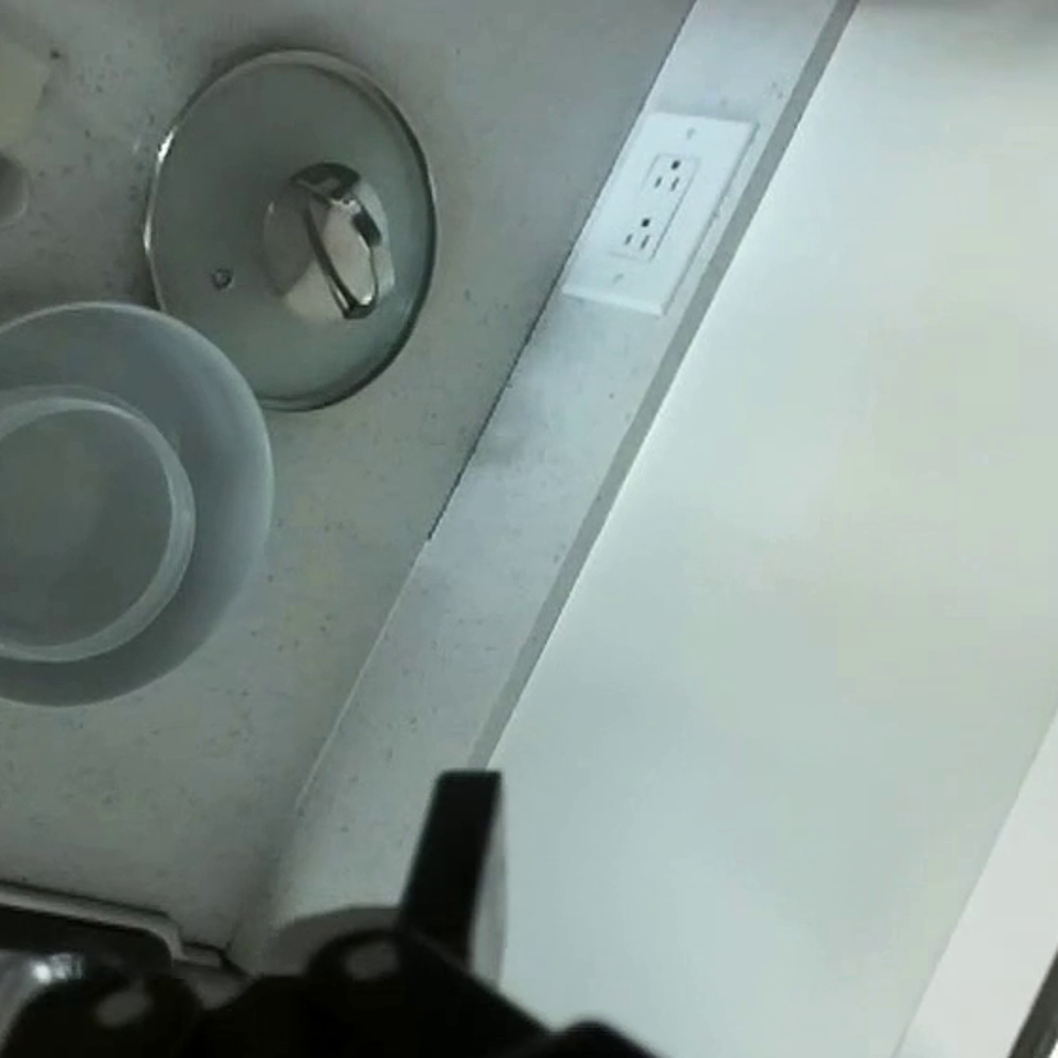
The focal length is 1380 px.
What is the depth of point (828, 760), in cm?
68.0
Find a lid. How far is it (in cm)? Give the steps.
Location: (289, 225)
Edges: (182, 112), (409, 331)
Apparent span = √((409 - 182)² + (331 - 112)²) = 315 px
Real span ≈ 16.4 cm
Depth = focal length × real span / apparent span = 1380 × 16.4 / 315 = 71.8 cm
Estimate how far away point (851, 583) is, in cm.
70.5
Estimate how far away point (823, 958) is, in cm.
65.1
